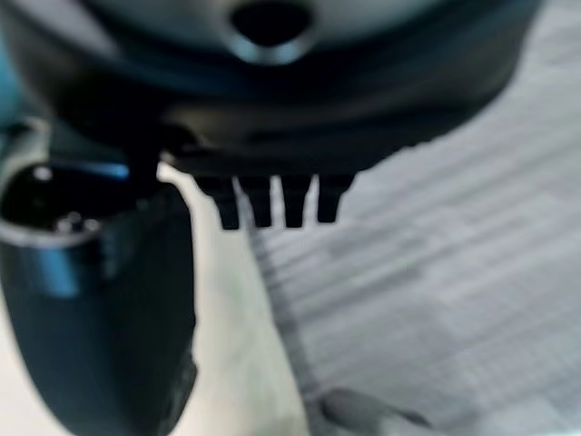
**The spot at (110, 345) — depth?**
approximately 6.5cm

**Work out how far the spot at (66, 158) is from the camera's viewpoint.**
approximately 5.9cm

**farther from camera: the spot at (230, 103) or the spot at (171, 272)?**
the spot at (171, 272)

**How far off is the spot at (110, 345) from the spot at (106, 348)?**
approximately 0.1cm

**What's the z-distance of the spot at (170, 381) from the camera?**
approximately 8.9cm

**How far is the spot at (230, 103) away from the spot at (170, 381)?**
approximately 8.7cm

